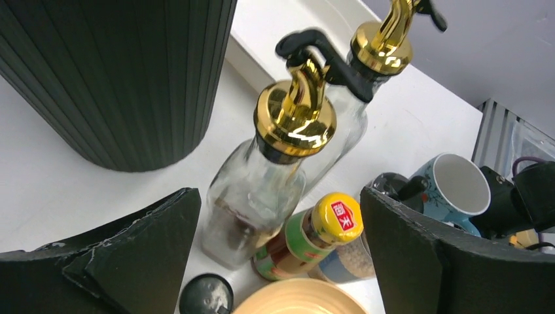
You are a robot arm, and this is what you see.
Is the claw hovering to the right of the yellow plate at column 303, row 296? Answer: nope
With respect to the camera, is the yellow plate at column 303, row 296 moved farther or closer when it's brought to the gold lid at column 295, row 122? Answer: closer
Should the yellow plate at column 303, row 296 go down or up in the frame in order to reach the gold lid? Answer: up
